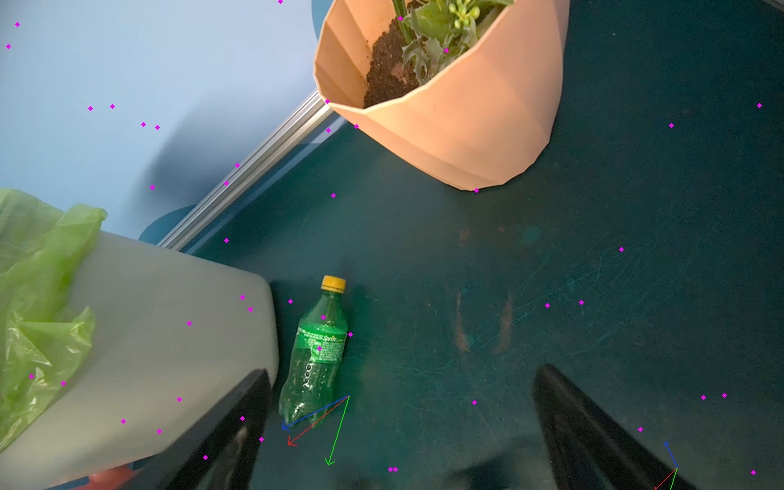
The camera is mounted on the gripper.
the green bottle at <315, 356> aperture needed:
5.9 cm
